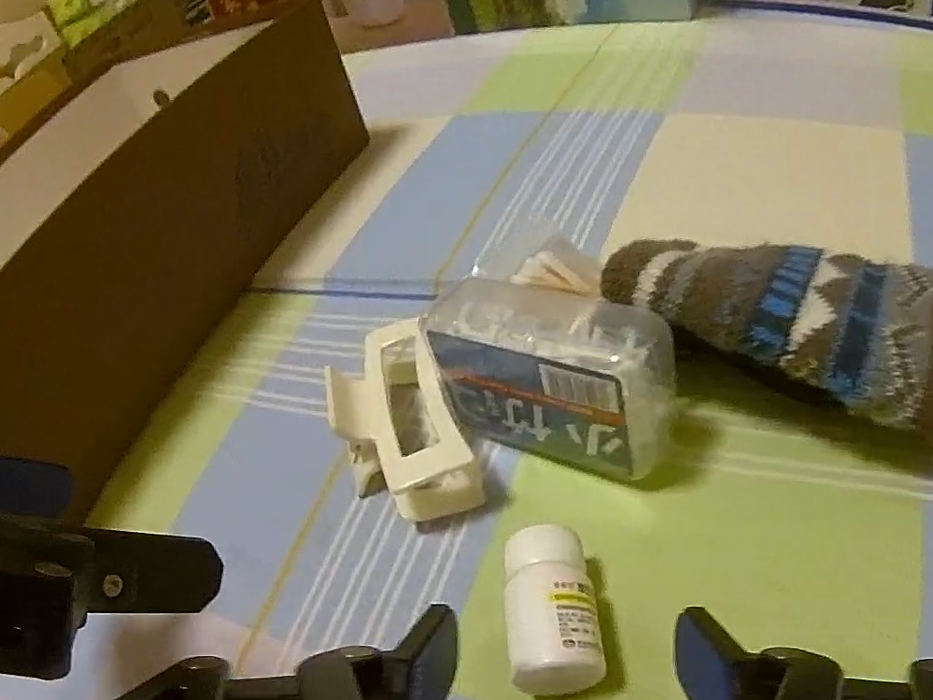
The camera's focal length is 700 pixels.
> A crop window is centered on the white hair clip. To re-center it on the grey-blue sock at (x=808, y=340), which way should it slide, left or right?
right
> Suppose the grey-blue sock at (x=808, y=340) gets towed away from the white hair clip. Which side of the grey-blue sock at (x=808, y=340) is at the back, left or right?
left
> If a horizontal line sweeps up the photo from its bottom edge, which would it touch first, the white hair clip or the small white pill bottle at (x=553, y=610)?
the small white pill bottle
